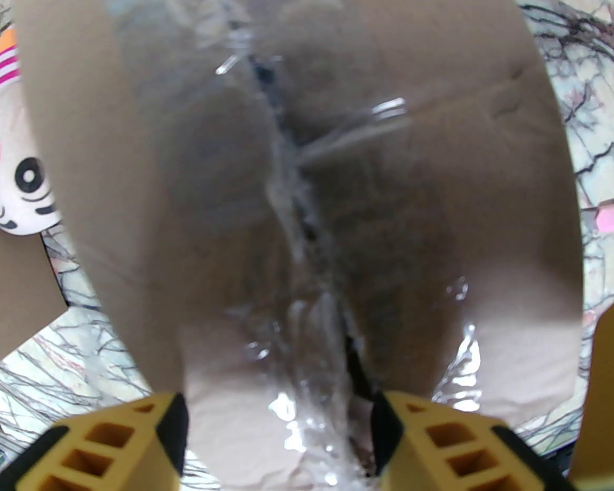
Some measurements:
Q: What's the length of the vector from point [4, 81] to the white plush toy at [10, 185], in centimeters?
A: 8.1
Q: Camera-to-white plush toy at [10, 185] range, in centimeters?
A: 14.9
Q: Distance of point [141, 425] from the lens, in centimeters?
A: 6.7
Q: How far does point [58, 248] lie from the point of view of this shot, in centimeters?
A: 25.3
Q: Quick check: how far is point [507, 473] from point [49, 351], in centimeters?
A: 39.5
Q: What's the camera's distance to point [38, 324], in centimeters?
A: 22.0
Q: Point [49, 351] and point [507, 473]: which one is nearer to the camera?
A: point [507, 473]
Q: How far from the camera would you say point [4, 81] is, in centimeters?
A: 14.5
